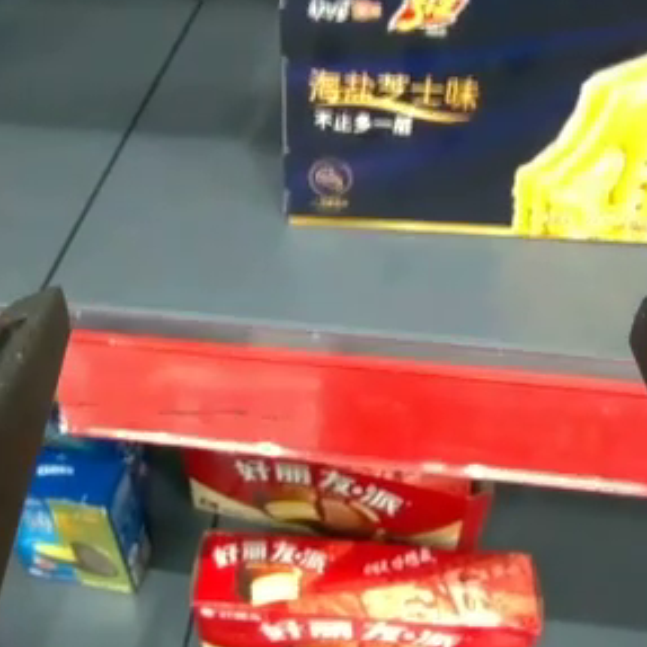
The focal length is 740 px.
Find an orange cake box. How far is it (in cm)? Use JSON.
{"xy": [314, 607], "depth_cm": 48.4}
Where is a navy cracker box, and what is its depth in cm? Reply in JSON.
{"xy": [524, 68], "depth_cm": 23.6}
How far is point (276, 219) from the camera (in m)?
0.29
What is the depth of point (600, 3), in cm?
22.1
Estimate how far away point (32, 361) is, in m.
0.11
